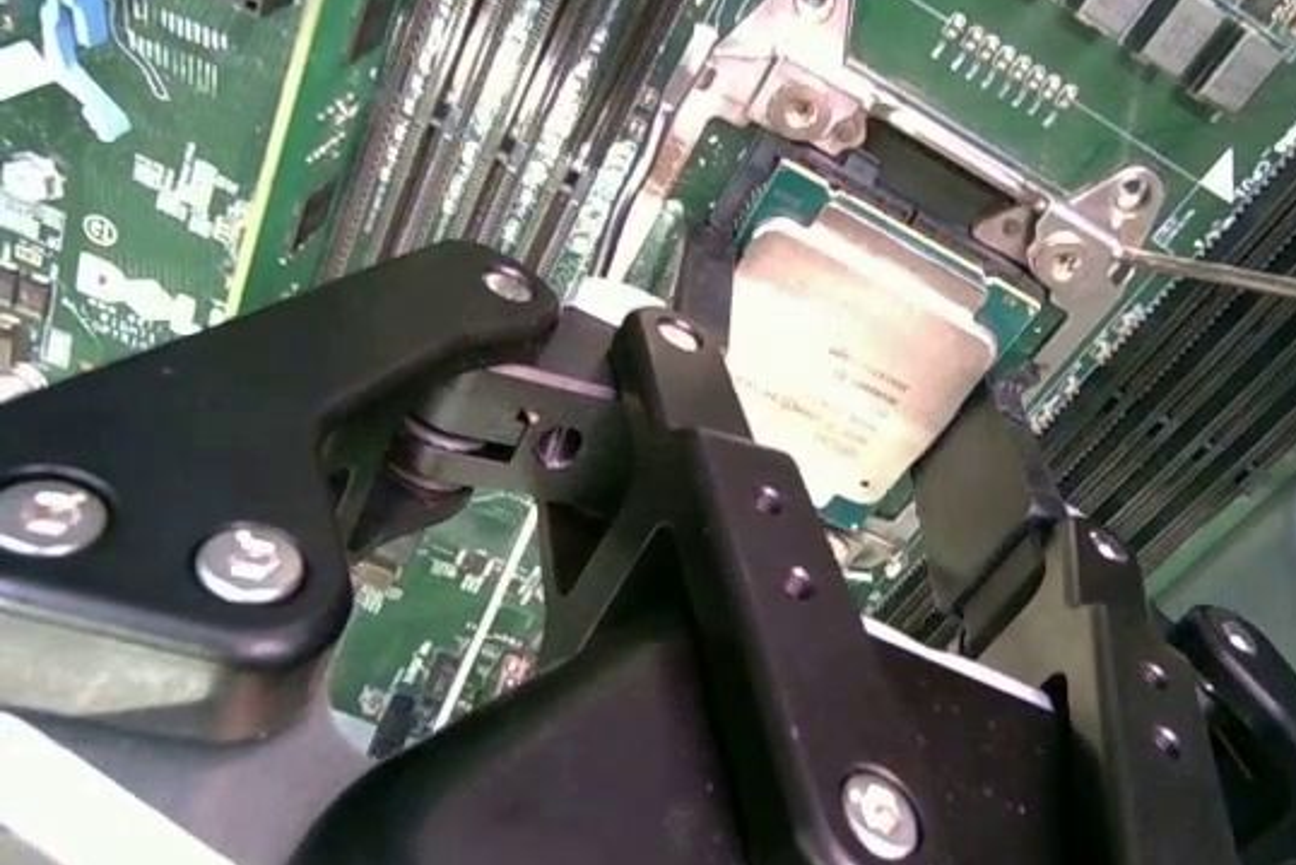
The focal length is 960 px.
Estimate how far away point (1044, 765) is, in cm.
8.5
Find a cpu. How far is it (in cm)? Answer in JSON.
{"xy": [851, 343], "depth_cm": 14.5}
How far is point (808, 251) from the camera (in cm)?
13.8
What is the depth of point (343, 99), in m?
0.122
